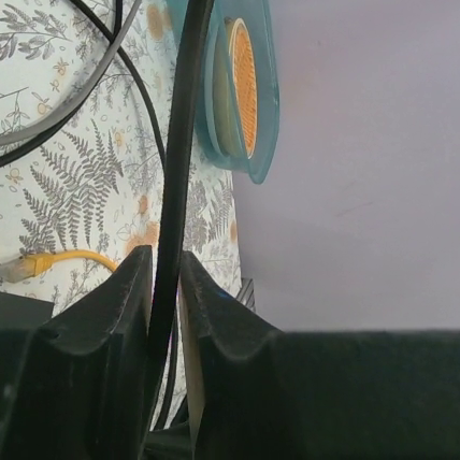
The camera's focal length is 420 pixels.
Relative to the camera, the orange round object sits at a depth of 64.2 cm.
